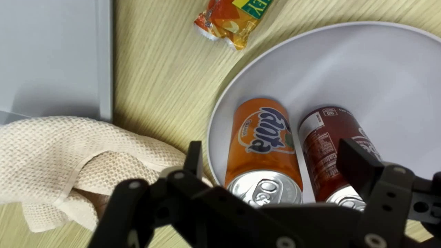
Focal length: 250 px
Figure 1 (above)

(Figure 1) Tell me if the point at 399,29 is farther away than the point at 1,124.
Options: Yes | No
No
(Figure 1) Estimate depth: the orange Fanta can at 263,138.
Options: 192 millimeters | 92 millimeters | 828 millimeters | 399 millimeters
192 millimeters
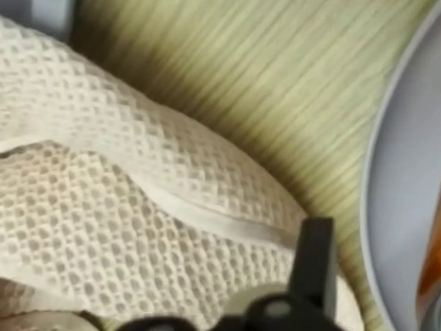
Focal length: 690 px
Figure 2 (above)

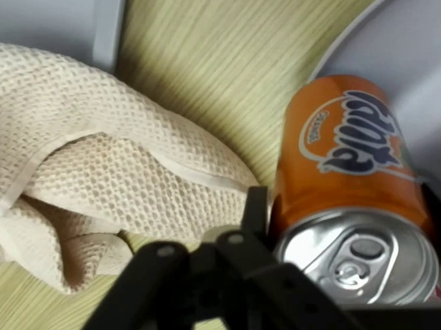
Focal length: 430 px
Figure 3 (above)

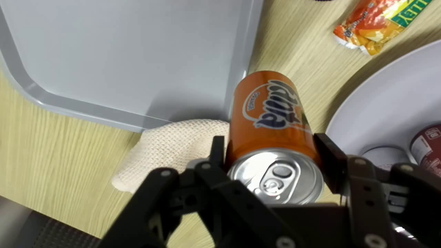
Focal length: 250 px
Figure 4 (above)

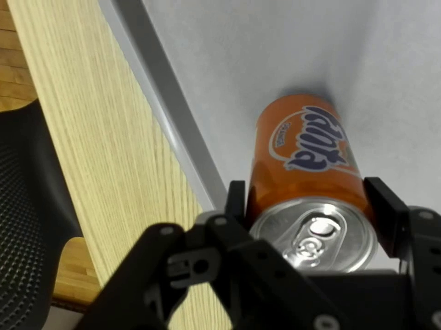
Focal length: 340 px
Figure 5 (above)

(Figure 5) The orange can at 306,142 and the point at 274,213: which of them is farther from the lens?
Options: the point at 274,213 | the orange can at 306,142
the orange can at 306,142
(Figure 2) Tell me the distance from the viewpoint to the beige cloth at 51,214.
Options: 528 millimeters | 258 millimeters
258 millimeters
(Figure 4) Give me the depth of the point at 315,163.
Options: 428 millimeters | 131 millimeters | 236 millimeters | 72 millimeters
131 millimeters
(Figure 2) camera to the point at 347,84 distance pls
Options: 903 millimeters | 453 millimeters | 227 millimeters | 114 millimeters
227 millimeters
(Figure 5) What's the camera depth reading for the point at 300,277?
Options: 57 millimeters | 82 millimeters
82 millimeters
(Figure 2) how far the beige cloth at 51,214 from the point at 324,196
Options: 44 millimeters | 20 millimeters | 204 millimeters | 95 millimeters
95 millimeters
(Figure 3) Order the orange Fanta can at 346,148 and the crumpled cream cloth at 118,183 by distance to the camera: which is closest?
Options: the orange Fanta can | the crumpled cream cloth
the orange Fanta can
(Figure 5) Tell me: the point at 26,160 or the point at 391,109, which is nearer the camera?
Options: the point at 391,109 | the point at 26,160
the point at 391,109
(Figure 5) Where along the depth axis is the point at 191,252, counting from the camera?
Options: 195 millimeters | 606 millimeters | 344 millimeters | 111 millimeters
111 millimeters
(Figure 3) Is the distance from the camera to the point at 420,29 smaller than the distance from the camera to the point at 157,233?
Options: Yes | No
Yes
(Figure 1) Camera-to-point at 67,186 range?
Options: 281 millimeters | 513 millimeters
281 millimeters
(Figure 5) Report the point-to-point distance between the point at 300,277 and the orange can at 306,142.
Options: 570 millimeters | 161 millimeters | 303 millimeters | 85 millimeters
85 millimeters
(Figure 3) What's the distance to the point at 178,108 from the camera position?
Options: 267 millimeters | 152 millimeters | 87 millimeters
267 millimeters
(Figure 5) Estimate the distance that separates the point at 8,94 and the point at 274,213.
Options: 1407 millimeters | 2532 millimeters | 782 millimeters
1407 millimeters
